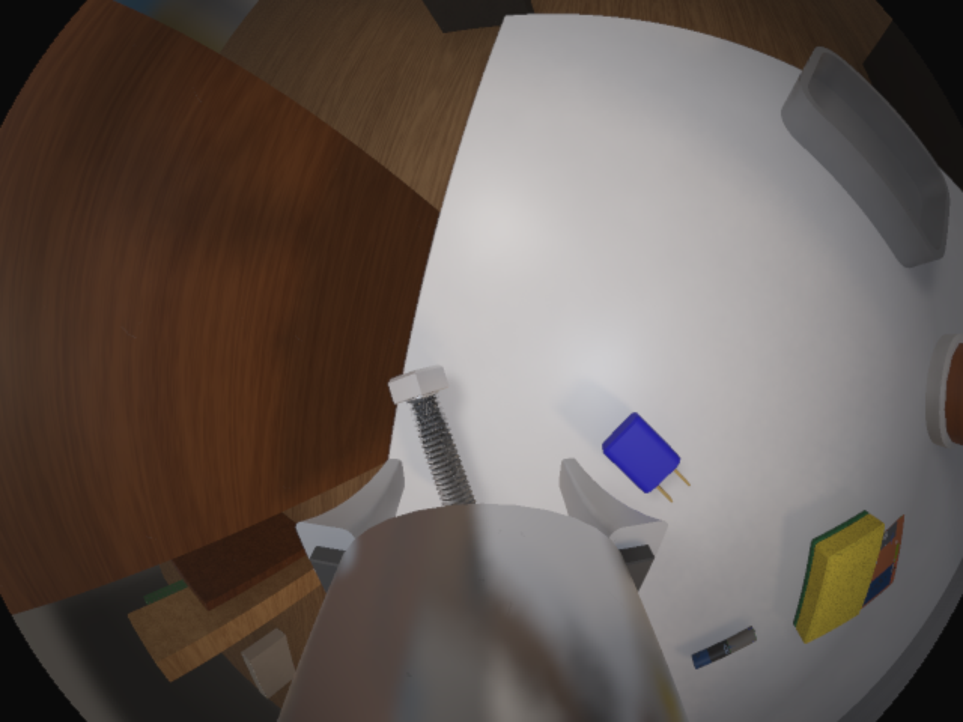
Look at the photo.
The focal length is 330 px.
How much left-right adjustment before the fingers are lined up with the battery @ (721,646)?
0.171 meters to the right.
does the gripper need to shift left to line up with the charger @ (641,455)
No.
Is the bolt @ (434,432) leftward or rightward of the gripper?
Left.
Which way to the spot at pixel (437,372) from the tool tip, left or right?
Left.
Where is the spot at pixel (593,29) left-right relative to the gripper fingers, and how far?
0.086 meters to the right.
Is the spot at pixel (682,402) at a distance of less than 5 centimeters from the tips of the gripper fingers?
No.
